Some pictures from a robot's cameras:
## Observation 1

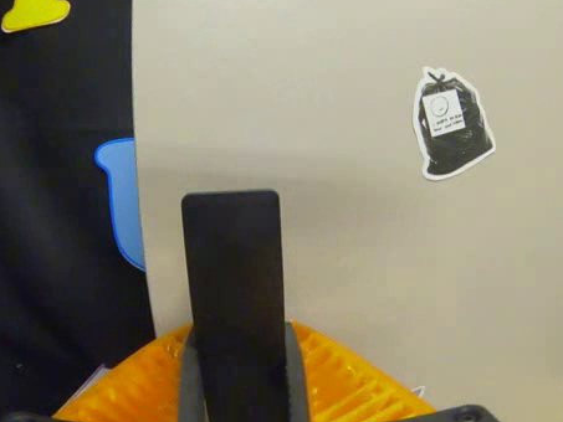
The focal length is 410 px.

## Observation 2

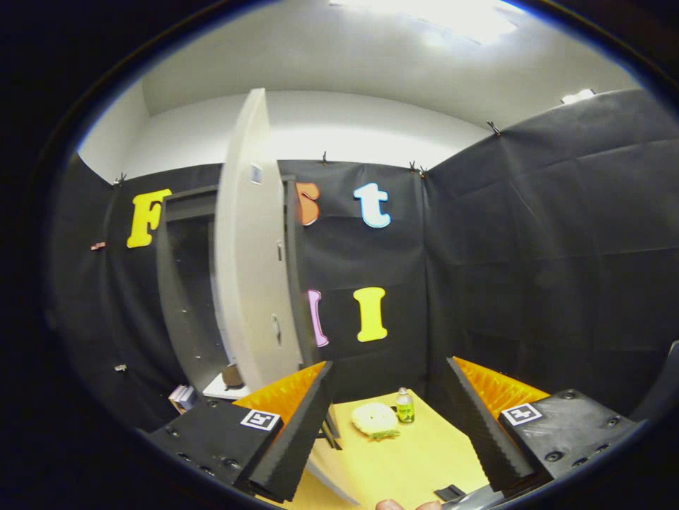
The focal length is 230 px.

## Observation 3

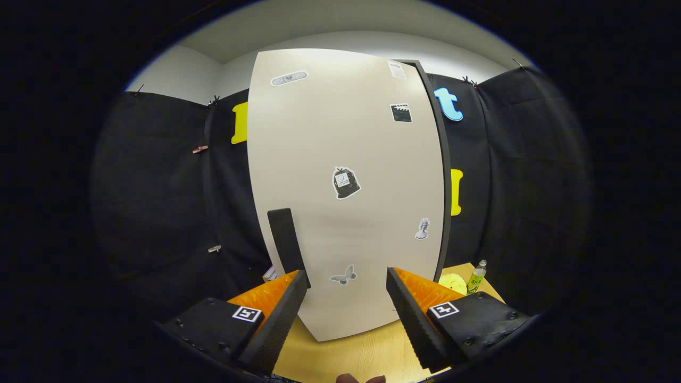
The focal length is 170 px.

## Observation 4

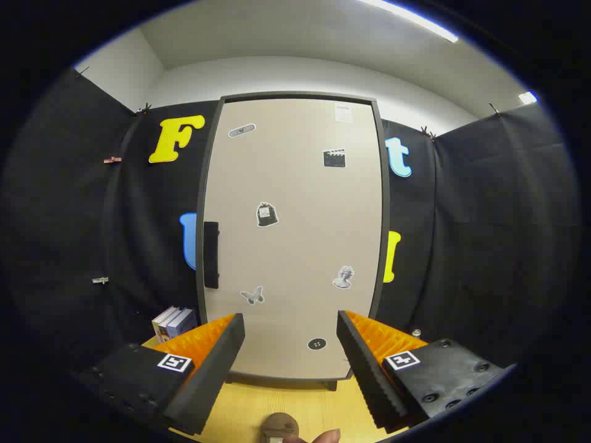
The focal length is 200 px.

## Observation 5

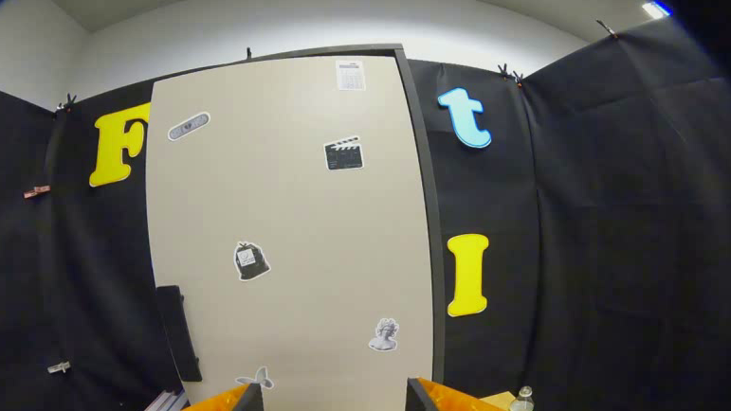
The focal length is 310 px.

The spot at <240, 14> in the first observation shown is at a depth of 15.0 cm.
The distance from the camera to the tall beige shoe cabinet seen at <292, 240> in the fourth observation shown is 37.0 cm.
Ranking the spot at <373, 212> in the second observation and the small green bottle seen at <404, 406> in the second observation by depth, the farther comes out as the spot at <373, 212> in the second observation.
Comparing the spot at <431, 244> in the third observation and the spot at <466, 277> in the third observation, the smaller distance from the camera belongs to the spot at <431, 244> in the third observation.
